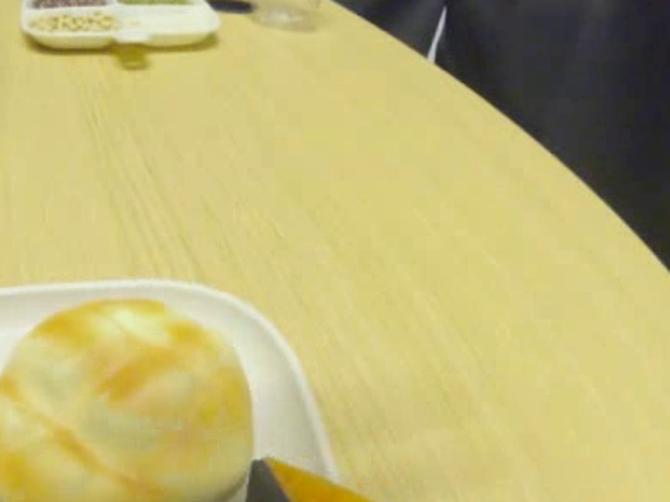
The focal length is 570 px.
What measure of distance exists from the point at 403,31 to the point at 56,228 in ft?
2.835

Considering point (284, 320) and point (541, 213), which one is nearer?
point (284, 320)

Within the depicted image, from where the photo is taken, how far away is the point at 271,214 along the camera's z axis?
0.259m

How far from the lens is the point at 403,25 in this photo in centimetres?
91.3

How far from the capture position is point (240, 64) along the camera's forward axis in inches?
15.11

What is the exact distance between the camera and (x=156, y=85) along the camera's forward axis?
0.334 meters

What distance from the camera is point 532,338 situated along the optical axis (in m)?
0.239

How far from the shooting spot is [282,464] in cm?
13.9

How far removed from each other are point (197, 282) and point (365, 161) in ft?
0.470

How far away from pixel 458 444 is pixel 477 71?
88.4cm

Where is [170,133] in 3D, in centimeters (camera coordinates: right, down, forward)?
(-8.9, -7.5, 29.4)

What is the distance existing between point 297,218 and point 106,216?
0.291ft

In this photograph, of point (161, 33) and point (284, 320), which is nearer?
point (284, 320)

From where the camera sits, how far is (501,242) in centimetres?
28.9

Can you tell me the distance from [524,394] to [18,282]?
8.32 inches

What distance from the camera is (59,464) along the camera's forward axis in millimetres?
102

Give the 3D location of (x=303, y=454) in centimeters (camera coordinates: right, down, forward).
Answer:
(-0.6, 7.1, 16.3)

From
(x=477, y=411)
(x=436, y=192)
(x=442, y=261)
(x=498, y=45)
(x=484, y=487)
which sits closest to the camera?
(x=484, y=487)

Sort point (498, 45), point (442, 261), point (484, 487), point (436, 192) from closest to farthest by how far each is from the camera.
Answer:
point (484, 487)
point (442, 261)
point (436, 192)
point (498, 45)

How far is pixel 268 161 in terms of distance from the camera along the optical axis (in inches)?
11.54

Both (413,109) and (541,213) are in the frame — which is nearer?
(541,213)

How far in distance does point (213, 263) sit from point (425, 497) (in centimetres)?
13.4

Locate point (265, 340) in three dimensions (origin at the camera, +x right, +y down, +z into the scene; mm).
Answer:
(-24, 35, 192)
